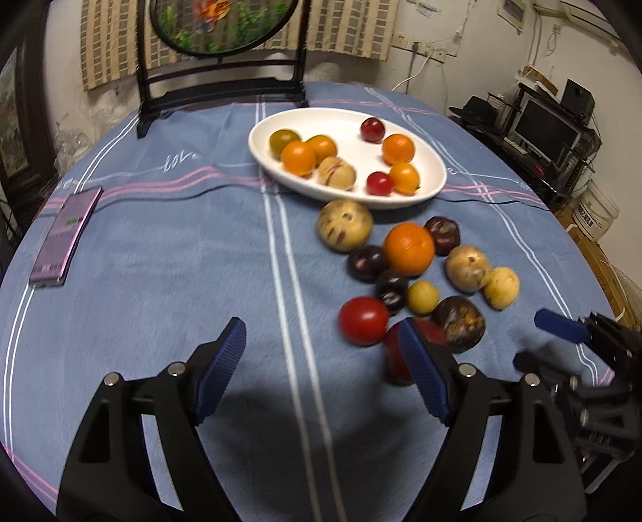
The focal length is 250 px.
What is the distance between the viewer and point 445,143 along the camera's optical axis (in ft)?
1.306

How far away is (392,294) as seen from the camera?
0.537 ft

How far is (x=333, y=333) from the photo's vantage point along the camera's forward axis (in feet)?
0.530

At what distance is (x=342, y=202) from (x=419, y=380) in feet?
0.505

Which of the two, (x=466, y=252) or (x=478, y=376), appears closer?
(x=478, y=376)

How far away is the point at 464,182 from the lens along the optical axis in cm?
31.4

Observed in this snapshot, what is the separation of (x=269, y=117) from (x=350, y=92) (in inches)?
14.09

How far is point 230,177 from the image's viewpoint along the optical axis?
24.8cm

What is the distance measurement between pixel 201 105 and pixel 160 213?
371 mm

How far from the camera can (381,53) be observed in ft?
2.544

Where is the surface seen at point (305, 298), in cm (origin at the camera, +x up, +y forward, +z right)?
(-3.1, 17.6, -1.1)

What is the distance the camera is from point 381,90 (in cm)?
59.7

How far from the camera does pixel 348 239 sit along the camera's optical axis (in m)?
0.193

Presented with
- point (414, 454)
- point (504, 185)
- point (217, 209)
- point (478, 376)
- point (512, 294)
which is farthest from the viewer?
point (504, 185)

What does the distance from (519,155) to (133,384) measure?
1.324 metres

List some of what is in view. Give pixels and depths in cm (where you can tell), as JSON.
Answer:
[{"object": "red tomato", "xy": [363, 320], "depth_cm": 14.4}, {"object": "phone", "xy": [66, 237]}, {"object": "monitor", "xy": [548, 131]}, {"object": "white plate", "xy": [435, 183], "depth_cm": 26.1}, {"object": "black stand", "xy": [223, 86], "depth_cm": 39.8}]

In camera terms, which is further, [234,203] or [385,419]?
[234,203]

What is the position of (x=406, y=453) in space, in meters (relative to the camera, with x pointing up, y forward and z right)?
(-0.122, 0.108, 0.053)
